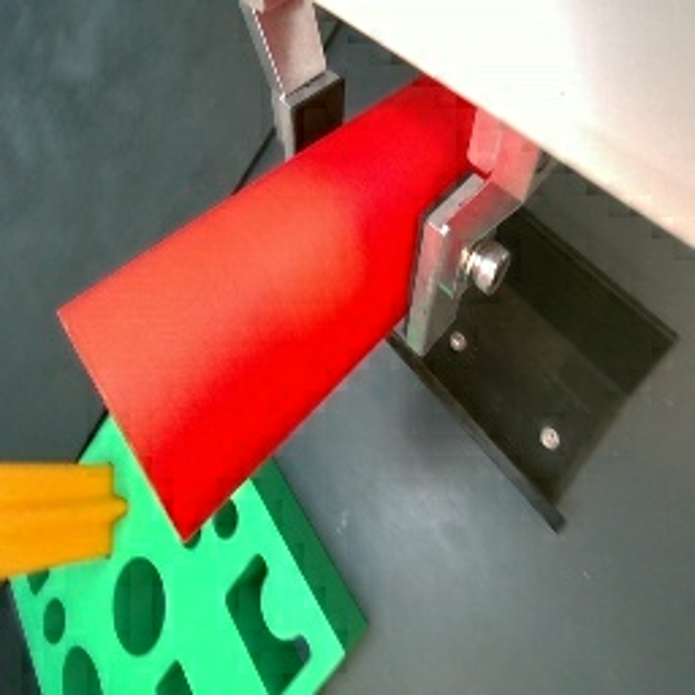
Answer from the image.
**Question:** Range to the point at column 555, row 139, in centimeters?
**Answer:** 6.8 cm

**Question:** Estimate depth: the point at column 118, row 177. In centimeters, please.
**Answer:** 36.7 cm

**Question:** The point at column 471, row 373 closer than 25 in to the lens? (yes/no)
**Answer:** Yes

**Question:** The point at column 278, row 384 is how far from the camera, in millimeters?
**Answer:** 106 mm

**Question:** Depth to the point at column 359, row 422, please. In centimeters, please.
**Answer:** 33.0 cm

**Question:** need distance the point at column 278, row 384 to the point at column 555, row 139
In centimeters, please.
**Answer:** 7.0 cm

